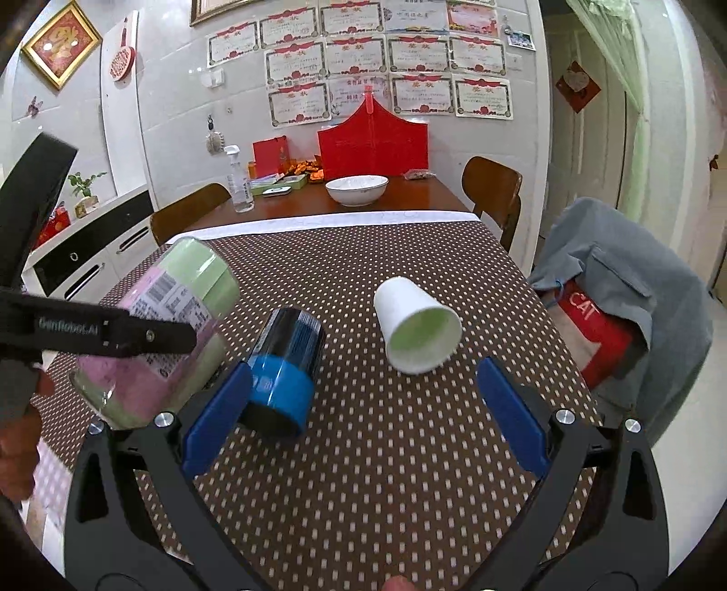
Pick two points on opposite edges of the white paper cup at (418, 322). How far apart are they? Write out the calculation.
Actual span ≈ 9.6 cm
Endpoints: (408, 279), (431, 369)
Span in pixels = √((431 − 408)² + (369 − 279)²) = 93 px
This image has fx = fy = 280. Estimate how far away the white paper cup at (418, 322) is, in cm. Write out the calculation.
Distance from the camera = focal length × actual span ÷ span in pixels = 280 × 9.6 ÷ 93 = 28.9 cm
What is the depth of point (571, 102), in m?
1.353
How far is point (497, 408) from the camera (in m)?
0.091
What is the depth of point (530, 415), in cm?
7.0
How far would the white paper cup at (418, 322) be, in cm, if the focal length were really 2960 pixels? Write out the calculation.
Distance from the camera = focal length × actual span ÷ span in pixels = 2960 × 9.6 ÷ 93 = 305.5 cm
